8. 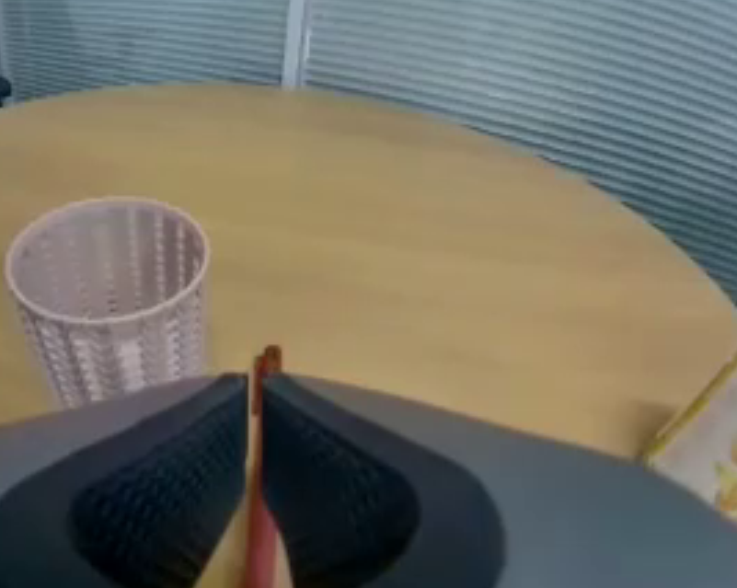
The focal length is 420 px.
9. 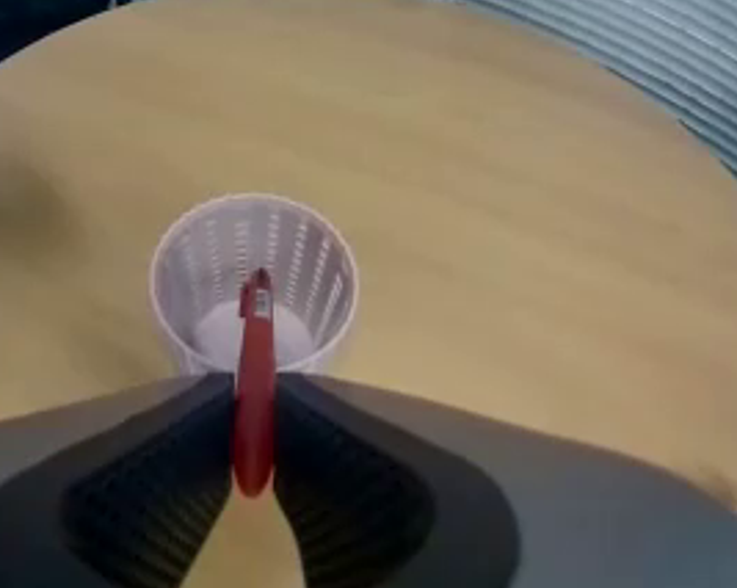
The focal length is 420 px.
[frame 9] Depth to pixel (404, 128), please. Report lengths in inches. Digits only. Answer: 16.0
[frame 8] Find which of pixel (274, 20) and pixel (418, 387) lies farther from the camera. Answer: pixel (274, 20)
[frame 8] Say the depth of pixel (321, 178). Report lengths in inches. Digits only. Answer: 18.1
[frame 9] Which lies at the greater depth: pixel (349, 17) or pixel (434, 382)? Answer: pixel (349, 17)
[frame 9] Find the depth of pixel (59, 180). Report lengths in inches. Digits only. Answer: 10.7
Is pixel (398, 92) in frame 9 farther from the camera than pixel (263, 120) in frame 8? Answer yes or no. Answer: No.
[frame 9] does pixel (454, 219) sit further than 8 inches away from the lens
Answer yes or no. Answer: Yes.
